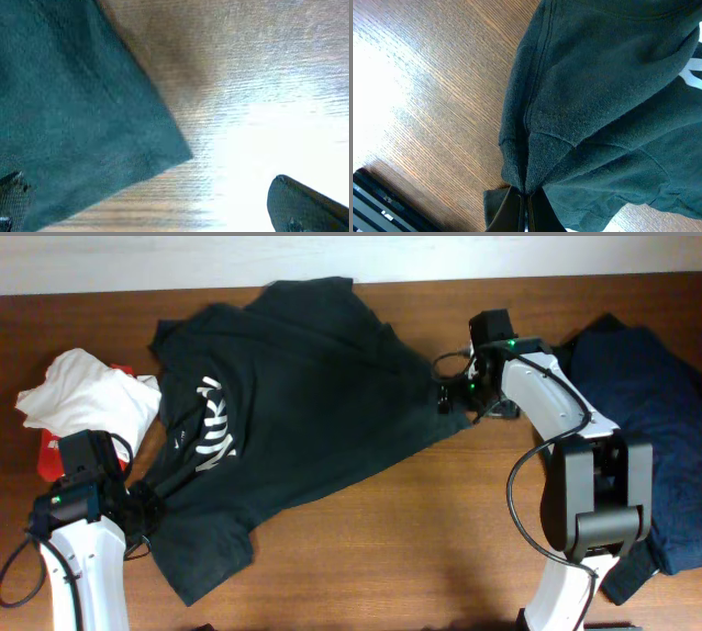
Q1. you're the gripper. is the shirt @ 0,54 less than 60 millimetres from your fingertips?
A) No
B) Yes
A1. A) No

